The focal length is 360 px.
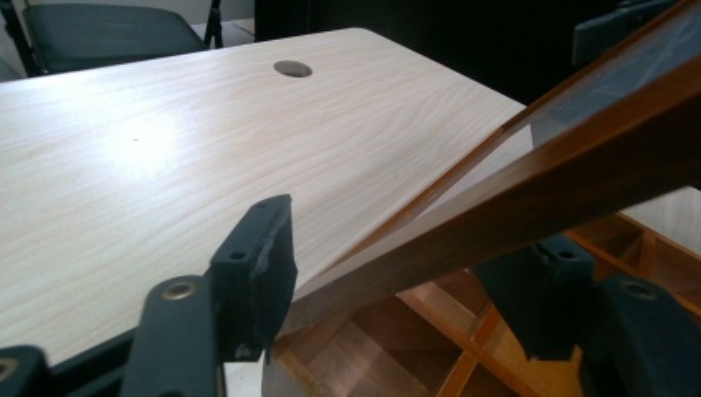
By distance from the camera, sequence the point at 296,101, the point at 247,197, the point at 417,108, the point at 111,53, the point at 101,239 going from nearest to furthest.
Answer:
1. the point at 101,239
2. the point at 247,197
3. the point at 296,101
4. the point at 417,108
5. the point at 111,53

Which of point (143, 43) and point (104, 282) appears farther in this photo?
point (143, 43)

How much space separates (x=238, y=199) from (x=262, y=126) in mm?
106

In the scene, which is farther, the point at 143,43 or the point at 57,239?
the point at 143,43

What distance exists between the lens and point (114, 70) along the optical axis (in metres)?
0.37

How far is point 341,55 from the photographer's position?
53.4cm

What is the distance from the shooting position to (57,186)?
0.25m

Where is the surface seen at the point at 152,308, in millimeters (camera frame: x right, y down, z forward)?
(-34, 19, 61)

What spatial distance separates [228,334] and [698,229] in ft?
1.66

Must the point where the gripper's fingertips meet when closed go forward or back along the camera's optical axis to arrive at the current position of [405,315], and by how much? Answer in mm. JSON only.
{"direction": "forward", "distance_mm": 69}

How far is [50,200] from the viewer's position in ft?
0.78

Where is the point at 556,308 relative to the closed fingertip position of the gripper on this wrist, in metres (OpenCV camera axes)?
(0.031, 0.014, -0.043)

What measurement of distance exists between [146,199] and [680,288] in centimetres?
38.0

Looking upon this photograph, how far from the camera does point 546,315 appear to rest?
7.2cm

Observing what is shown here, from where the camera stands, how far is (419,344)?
0.620 ft

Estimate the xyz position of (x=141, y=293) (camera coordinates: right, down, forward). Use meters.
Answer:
(-0.120, 0.054, 0.205)

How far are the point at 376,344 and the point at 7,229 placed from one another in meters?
0.23

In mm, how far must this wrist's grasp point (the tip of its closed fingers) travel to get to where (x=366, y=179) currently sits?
215

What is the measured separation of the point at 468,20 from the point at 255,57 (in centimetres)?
74.9

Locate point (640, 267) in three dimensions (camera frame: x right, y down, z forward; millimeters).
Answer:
(203, 48, 249)

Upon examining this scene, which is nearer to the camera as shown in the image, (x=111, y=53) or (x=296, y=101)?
(x=296, y=101)

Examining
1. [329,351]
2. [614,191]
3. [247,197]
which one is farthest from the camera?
[247,197]

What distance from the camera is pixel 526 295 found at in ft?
0.25

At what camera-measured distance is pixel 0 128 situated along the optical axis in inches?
10.90

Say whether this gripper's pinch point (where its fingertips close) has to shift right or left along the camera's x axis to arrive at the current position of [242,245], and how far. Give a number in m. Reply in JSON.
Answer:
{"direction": "left", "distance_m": 0.032}

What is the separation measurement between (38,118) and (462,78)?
0.53 metres

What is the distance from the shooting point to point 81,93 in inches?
13.02
